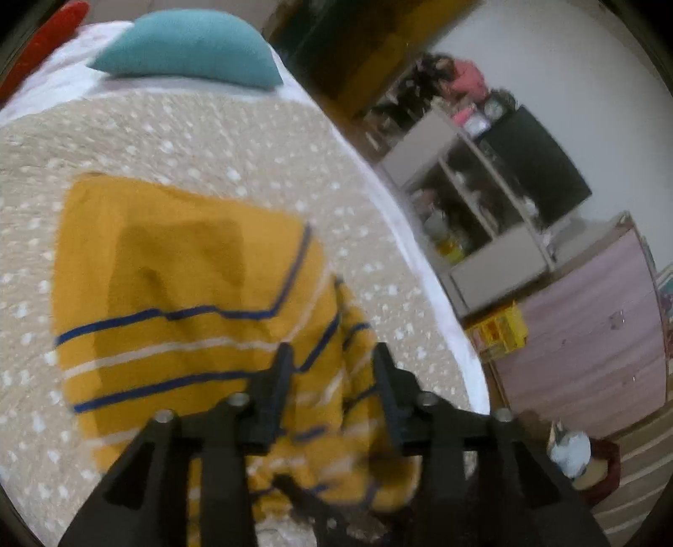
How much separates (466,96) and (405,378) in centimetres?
203.0

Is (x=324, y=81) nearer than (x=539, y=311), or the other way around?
(x=539, y=311)

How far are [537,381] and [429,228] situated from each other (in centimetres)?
126.5

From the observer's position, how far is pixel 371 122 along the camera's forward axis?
200.2 centimetres

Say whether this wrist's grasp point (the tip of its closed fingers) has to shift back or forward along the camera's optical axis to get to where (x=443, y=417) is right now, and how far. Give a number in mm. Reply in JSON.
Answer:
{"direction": "back", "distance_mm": 62}

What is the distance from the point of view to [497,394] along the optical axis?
54.38 inches

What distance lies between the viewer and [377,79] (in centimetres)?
181.9

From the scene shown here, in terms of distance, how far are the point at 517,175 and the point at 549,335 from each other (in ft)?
3.300

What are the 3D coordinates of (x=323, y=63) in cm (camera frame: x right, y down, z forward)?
(-11.8, -244.4, 213.5)

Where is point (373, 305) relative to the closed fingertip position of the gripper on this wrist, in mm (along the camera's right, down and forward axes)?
(51, -3, 192)

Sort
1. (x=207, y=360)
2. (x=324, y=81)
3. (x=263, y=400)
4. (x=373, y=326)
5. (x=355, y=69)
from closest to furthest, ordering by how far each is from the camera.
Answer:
(x=263, y=400), (x=207, y=360), (x=373, y=326), (x=355, y=69), (x=324, y=81)

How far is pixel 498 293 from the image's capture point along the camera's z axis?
1.231m

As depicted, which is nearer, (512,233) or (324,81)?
(512,233)

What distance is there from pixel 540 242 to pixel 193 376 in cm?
149.0

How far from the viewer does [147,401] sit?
0.109 metres

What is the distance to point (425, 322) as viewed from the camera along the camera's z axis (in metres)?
0.366

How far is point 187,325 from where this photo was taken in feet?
0.476

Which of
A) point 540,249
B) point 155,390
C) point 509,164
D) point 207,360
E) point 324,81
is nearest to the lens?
point 155,390

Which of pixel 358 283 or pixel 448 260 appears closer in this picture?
pixel 358 283

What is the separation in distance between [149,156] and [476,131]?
190.9 centimetres

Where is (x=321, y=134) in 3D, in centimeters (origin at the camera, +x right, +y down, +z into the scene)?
(-2.5, -28.9, 45.1)

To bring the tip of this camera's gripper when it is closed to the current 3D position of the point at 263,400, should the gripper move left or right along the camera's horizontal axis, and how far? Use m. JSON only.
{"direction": "left", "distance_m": 0.024}

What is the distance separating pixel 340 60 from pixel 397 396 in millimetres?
3048

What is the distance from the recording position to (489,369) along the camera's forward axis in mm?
1414

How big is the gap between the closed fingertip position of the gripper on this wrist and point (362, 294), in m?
0.194

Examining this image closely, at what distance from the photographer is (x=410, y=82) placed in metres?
1.564

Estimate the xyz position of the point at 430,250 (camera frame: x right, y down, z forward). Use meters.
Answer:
(0.611, -0.189, 1.547)
